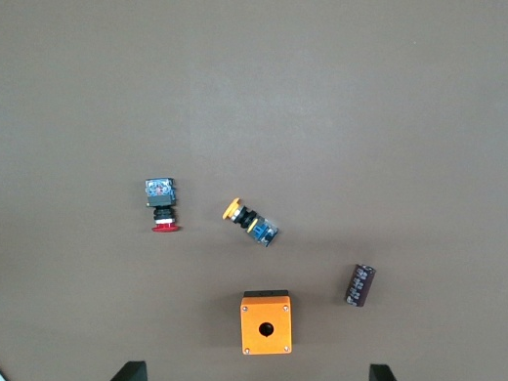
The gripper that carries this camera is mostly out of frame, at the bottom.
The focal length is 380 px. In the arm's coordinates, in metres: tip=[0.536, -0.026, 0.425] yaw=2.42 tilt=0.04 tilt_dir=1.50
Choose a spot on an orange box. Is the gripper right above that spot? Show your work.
Orange box: pixel (266, 310)
Spot straight below the gripper: (270, 237)
Offset right in the image ≈ -0.008 m
Offset up in the image ≈ -0.102 m
Image right, in the arm's axes = (cos(yaw), sin(yaw)) = (cos(2.42), sin(2.42)) = (-0.751, 0.661)
Image up, in the arm's axes = (-sin(yaw), cos(yaw)) = (-0.661, -0.751)
Move = offset right × image right + offset up × image up = -0.008 × (-0.751, 0.661) + (-0.102) × (-0.661, -0.751) = (0.073, 0.071) m
Goal = tip + move = (0.536, -0.026) + (0.073, 0.071) = (0.609, 0.045) m
Length of the move = √(0.073² + 0.071²) = 0.102 m
Lined up (within 0.02 m)? 0.102 ≥ 0.02, so no
